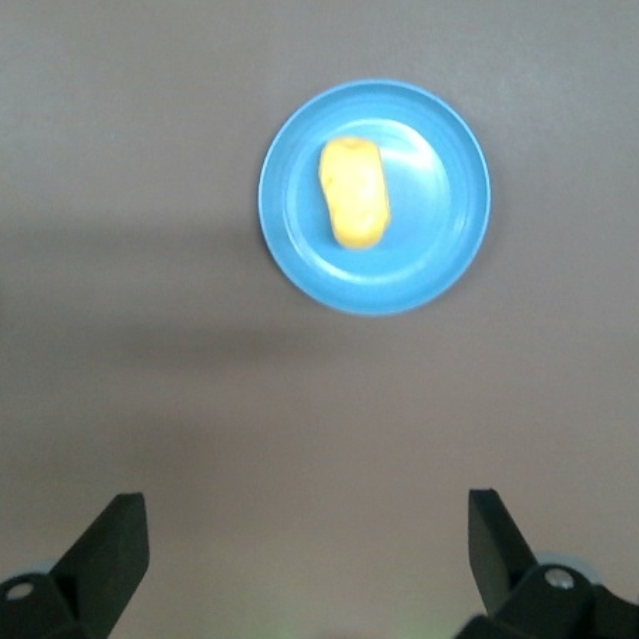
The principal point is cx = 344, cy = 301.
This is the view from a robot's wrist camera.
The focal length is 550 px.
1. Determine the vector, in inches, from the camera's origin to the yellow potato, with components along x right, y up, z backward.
0.2, 3.9, -16.9
